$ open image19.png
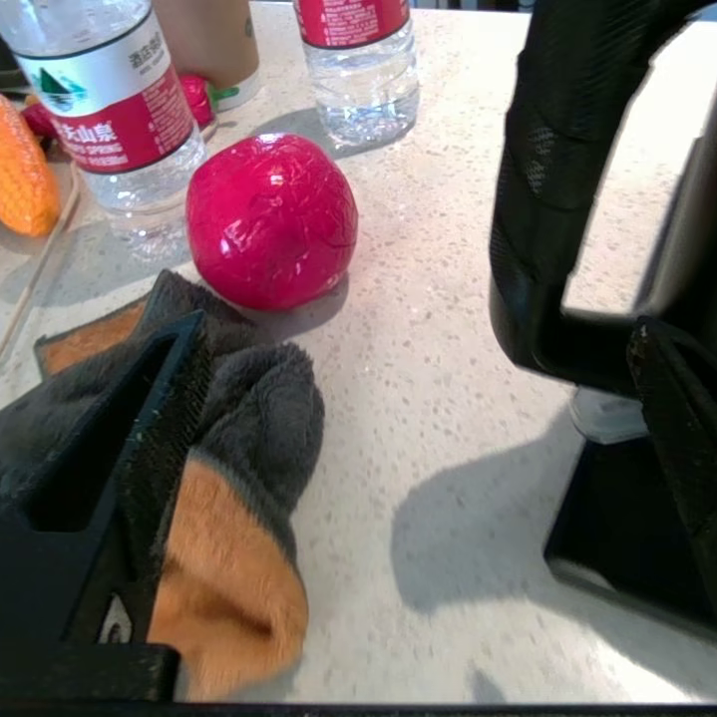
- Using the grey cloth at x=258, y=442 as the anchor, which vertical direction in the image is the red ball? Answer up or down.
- Up.
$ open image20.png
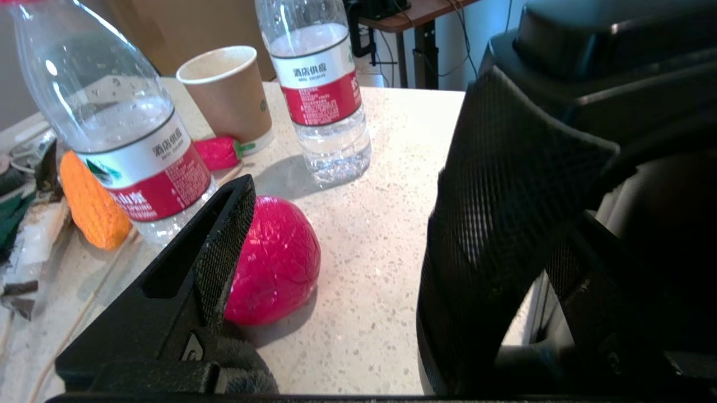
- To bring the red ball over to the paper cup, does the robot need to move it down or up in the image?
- Up.
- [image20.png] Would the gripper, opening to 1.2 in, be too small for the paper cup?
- Yep.
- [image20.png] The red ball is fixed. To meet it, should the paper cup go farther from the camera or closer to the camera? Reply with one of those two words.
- Closer.
